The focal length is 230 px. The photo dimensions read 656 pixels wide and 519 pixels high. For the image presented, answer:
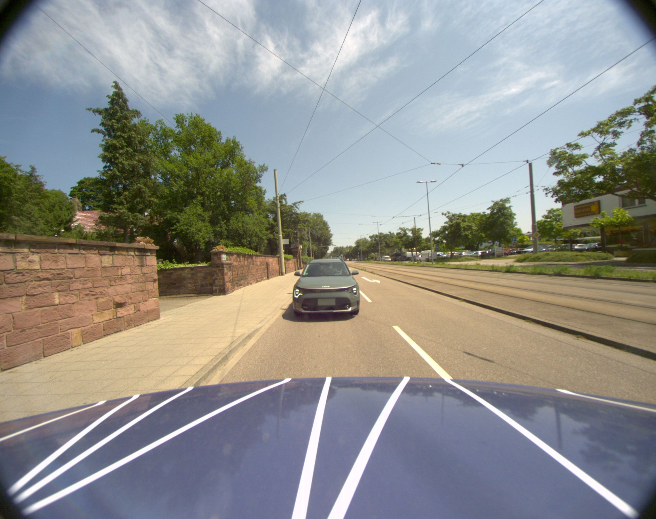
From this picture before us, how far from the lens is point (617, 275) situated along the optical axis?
965 cm

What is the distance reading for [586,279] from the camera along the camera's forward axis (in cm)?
1002

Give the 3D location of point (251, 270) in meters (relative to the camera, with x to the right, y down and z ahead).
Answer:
(-4.99, 0.50, 14.71)

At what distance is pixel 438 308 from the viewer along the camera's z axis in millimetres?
7293

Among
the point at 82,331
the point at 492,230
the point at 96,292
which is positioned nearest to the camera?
the point at 82,331

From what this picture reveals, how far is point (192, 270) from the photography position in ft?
36.0

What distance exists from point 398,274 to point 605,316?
15187 mm

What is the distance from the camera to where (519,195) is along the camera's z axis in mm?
24833

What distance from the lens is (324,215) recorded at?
262 feet

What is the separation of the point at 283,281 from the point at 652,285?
17.2 meters

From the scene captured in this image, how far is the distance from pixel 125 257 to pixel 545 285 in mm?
14659

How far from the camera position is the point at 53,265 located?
3910mm

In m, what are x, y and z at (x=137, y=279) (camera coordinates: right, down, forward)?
(-4.67, 0.41, 5.61)

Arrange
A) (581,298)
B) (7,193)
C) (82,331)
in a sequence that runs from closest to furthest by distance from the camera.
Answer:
(82,331) < (581,298) < (7,193)

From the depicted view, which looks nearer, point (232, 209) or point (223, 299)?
point (223, 299)

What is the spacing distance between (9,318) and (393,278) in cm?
1669

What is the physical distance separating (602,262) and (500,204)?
74.6 ft

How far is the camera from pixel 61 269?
402cm

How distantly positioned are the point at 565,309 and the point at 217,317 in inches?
380

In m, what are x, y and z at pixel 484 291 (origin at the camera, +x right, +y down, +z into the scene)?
(6.39, 1.21, 9.50)

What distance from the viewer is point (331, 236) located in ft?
245

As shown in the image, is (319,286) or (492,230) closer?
(319,286)

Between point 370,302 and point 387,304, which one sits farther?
point 370,302
